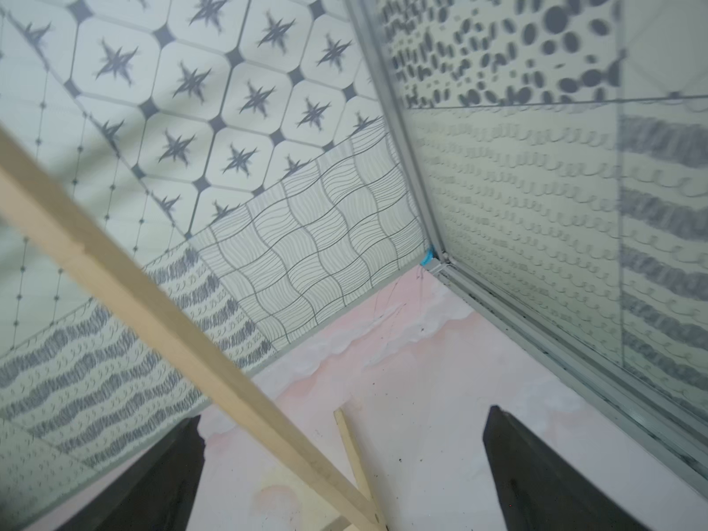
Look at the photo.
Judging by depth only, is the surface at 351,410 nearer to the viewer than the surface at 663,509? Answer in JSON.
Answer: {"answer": false}
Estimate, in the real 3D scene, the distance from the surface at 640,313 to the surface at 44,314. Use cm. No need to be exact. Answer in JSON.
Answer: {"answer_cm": 77}
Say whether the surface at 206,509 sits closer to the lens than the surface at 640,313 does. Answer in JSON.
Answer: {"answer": false}
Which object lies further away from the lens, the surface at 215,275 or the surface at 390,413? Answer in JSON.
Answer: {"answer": "surface at 215,275"}
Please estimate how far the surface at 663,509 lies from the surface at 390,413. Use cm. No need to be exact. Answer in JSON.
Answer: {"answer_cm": 25}
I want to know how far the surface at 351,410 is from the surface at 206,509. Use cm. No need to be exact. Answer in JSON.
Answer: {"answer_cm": 23}
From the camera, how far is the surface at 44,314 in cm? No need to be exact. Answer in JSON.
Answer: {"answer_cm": 44}
